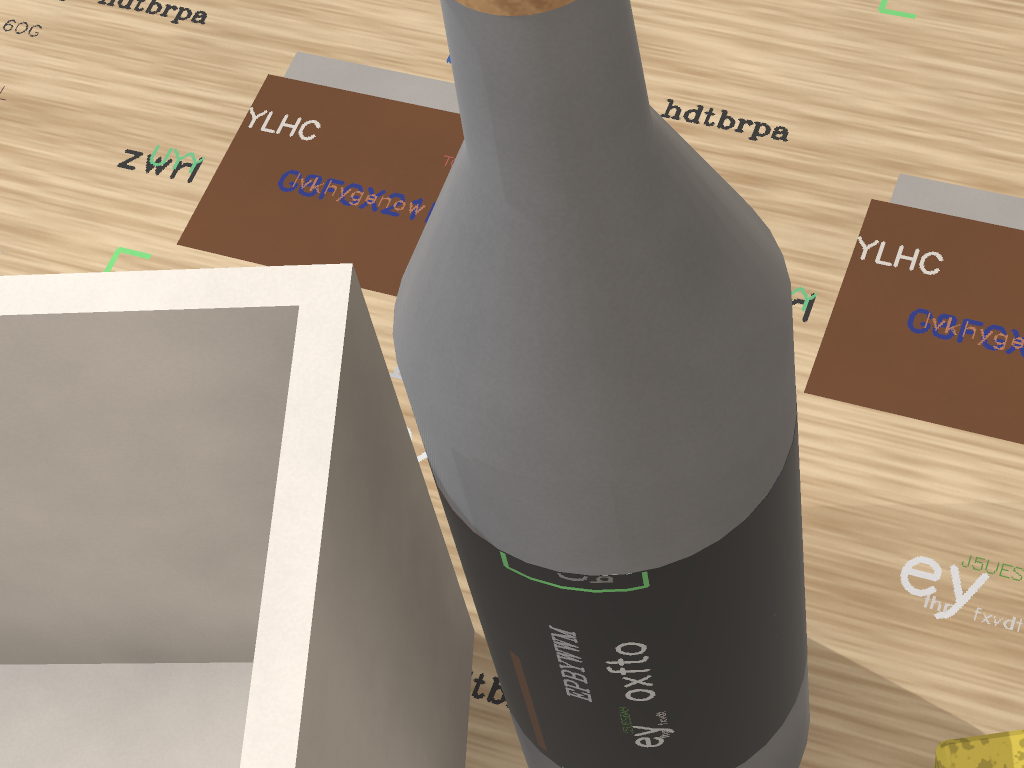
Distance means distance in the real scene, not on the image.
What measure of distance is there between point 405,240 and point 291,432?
0.243 metres

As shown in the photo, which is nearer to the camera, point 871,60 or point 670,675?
point 670,675

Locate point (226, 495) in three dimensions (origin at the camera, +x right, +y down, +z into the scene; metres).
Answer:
(-0.067, 0.026, 0.507)

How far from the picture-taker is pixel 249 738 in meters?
0.387

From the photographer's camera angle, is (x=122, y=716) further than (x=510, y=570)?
Yes

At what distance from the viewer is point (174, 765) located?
0.571 meters

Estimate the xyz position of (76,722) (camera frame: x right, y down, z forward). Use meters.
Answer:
(-0.117, 0.091, 0.581)

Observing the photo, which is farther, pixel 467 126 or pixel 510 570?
pixel 510 570

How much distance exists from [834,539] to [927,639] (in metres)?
0.038

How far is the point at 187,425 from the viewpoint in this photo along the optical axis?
481 millimetres

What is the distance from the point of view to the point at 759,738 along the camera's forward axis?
0.506 m

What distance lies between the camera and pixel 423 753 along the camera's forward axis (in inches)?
19.89

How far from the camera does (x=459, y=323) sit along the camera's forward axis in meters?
0.381

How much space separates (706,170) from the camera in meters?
0.385

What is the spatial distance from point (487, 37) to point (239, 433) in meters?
0.178

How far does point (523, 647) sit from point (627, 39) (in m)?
0.167

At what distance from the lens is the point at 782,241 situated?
0.640m

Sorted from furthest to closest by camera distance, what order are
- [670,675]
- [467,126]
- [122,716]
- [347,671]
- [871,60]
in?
[871,60], [122,716], [670,675], [347,671], [467,126]

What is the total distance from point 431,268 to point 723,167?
28.6 cm

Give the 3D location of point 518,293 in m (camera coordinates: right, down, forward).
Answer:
(0.001, -0.015, 0.369)

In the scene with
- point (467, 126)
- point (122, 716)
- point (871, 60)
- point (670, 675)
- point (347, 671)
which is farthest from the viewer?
point (871, 60)

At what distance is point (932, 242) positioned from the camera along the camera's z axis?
0.633 meters

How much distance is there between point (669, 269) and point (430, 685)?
17.9cm
